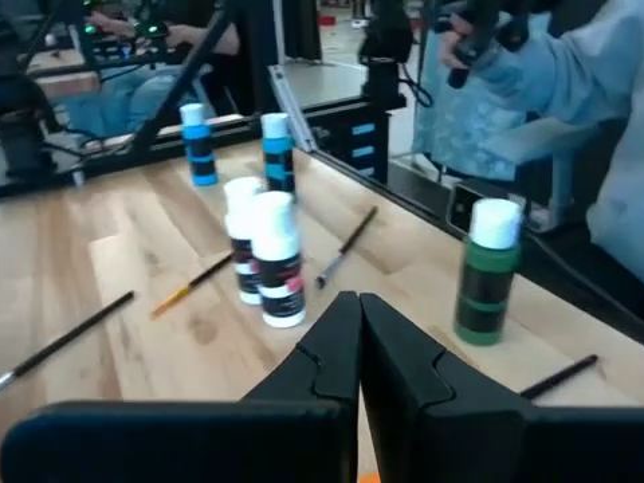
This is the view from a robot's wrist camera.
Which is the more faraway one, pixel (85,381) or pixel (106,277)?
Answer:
Pixel (106,277) sits farther back.
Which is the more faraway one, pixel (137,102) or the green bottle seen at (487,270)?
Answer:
Pixel (137,102) sits farther back.
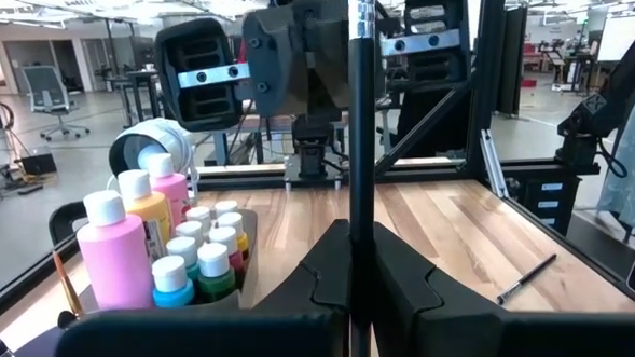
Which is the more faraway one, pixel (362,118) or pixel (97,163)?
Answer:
Pixel (97,163) sits farther back.
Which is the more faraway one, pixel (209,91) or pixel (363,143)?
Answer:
Pixel (209,91) sits farther back.
